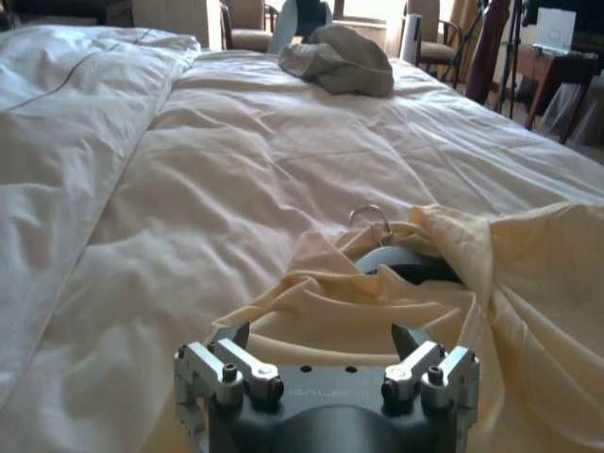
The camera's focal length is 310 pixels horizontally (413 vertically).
Based on this photo, what's the distance between pixel (132, 239) and the fabric located at (359, 312)? Reply in plain English.
About 305 millimetres.

From the camera, how far is the fabric located at (359, 312)? Reply in plain English.
Maybe 325 millimetres.

Please report the distance between the lens and pixel (385, 176). Reply in plain English.
Approximately 595 millimetres.

Give me the range from the camera to pixel (438, 232). Reply in plain English.
It's roughly 419 millimetres from the lens.

